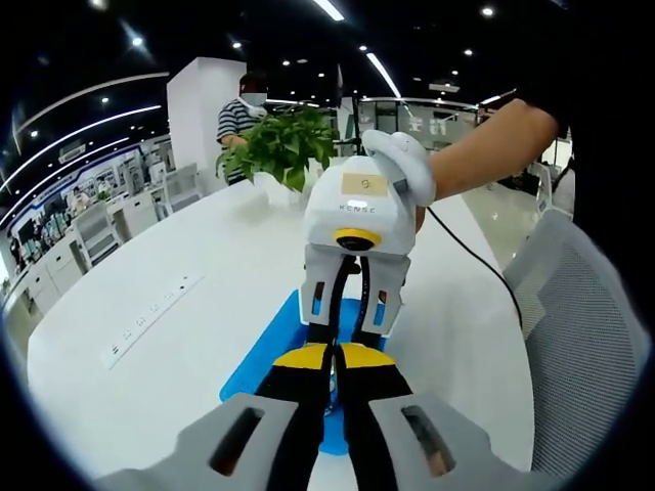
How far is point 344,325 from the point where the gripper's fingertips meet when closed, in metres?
0.151

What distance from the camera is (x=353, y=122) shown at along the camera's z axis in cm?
175.4

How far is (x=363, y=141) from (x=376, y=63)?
489.5 cm

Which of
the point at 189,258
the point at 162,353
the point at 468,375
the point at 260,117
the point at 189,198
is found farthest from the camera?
the point at 189,198

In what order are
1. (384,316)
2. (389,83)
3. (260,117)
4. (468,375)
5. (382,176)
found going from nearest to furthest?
(382,176)
(384,316)
(468,375)
(260,117)
(389,83)

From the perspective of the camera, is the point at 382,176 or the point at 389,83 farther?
the point at 389,83

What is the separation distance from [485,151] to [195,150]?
11.010 ft

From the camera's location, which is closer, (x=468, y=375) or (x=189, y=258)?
(x=468, y=375)

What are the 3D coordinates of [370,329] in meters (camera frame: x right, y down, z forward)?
(0.030, 0.063, 0.153)

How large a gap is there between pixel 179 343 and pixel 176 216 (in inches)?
29.71

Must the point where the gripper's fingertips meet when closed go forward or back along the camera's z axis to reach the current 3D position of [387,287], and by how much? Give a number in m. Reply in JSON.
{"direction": "forward", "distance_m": 0.044}

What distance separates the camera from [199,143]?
2.380 meters

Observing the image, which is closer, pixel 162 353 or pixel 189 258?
pixel 162 353

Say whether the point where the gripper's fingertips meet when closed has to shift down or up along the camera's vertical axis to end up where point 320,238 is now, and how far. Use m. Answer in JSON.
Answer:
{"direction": "up", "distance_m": 0.063}

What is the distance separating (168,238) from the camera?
561 millimetres

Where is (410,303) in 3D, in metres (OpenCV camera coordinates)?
(0.118, 0.085, 0.298)

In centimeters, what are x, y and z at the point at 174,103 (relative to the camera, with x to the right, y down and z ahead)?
(-248.6, -225.2, 215.5)

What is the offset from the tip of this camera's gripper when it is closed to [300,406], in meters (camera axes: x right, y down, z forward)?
(-0.013, -0.008, -0.062)

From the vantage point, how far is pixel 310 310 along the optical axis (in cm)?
16.5

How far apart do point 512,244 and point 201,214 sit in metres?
2.733

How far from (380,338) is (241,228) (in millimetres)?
528

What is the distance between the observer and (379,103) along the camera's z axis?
16.847 feet

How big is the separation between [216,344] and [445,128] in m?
6.597

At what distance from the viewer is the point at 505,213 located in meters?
2.530

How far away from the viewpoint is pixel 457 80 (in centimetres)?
333.2

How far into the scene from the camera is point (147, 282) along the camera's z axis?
36.2 centimetres

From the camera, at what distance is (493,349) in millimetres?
199
